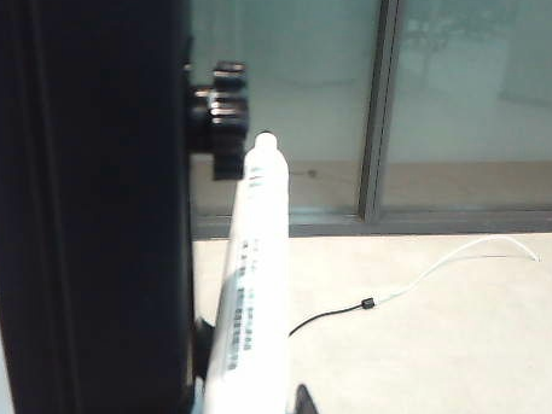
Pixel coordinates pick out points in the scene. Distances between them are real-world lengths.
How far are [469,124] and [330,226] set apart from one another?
1.850ft

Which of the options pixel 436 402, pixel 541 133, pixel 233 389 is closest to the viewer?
pixel 233 389

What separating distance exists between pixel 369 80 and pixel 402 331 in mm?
744

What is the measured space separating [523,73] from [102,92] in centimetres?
180.7

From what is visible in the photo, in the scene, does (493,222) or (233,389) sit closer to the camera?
(233,389)

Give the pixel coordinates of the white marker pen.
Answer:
(251,281)

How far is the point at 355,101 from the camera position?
1685 mm

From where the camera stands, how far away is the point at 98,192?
0.301 feet

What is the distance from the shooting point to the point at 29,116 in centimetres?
8.7

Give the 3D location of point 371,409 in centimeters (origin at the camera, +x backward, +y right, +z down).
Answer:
(-125.5, 21.6, 45.7)

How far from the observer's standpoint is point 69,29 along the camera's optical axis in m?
0.08

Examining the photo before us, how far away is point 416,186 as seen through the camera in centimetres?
183.2

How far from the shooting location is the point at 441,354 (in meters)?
1.42

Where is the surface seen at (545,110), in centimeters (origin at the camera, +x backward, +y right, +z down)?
(-172.3, 86.5, -31.0)

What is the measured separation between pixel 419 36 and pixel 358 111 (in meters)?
0.29

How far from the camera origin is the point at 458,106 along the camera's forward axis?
170.2 cm

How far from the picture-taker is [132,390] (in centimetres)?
10.7
